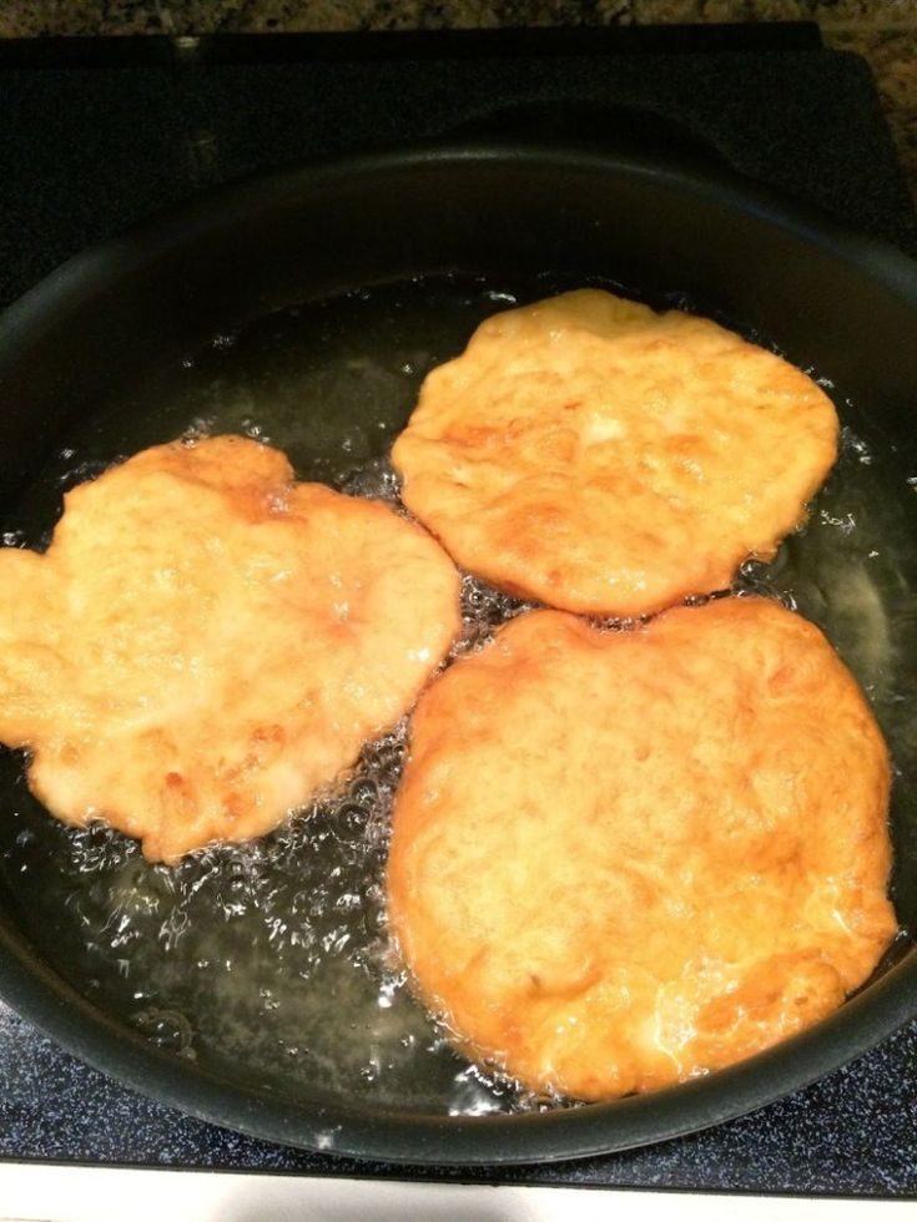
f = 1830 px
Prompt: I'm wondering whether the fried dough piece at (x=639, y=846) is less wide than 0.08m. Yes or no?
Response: no

